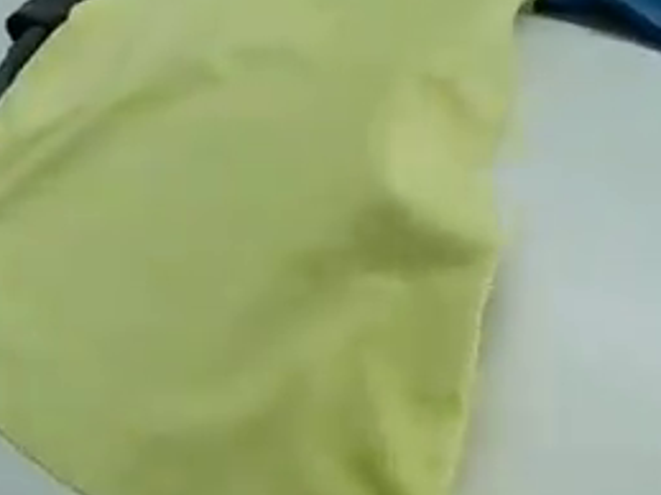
### Range to the spot at x=458, y=491?
Options: 17.3 cm | 11.6 cm
11.6 cm

### Which is nearer to us in this shot, the spot at x=164, y=452 or the spot at x=330, y=151?
Options: the spot at x=330, y=151 | the spot at x=164, y=452
the spot at x=164, y=452

### i need the depth for the spot at x=123, y=297
Options: 11.5 cm | 29.2 cm | 18.3 cm
18.3 cm

### Let me know whether the spot at x=547, y=167 is farther from the camera than 30 cm.
Options: Yes | No
No

